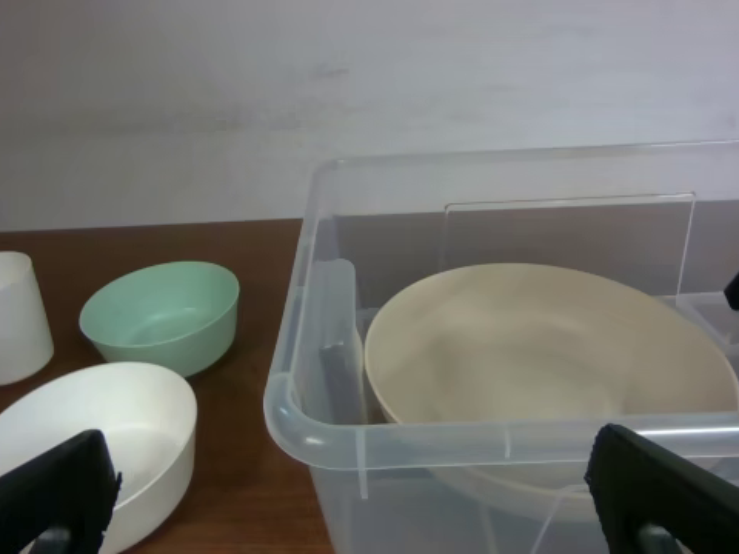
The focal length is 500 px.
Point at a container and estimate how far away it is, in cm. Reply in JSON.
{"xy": [411, 216], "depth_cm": 37.5}
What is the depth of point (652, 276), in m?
0.414
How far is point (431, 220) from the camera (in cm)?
37.8
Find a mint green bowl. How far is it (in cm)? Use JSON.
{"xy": [159, 317], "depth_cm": 43.1}
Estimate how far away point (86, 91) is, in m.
0.566
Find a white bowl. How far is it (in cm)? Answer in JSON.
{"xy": [125, 399], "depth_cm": 31.5}
